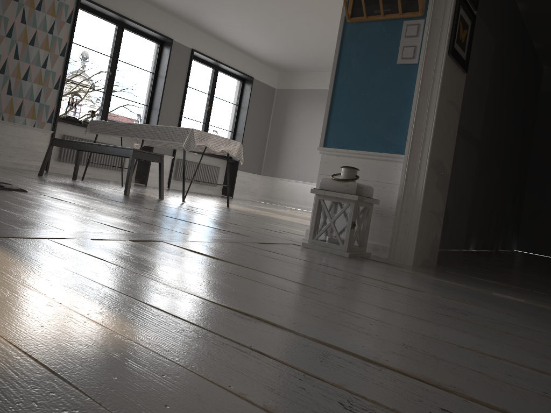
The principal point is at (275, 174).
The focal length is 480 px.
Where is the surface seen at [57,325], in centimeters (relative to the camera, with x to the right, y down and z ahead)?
(-35, 24, 76)

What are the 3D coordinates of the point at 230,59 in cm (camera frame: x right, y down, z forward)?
(-91, -232, 964)

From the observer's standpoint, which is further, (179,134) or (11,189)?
(179,134)

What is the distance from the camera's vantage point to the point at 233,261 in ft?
5.56

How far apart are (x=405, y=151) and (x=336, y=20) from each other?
201 inches

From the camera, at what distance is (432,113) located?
260 centimetres

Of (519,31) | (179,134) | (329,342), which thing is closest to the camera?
(329,342)

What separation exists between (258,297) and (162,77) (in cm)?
772

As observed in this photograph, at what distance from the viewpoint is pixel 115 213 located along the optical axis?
8.78 feet

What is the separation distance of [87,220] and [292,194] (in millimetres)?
8268

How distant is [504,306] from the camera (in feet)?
5.69

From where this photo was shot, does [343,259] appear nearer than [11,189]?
Yes

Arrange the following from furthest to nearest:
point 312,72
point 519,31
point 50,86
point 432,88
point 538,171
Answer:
point 312,72 > point 538,171 > point 50,86 > point 519,31 > point 432,88

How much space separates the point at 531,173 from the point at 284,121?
5.11 m

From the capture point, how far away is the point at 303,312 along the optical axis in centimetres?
111

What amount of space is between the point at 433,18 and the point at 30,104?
5.80 m

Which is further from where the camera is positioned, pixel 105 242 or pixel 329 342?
pixel 105 242

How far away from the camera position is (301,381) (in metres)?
0.70

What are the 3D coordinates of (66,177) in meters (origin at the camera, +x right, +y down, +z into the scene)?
(-2.78, 0.04, 6.34)

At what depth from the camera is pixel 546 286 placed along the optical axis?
269cm

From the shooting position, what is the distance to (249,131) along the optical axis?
1039 centimetres

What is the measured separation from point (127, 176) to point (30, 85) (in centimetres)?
306

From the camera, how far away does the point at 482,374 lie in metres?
0.87
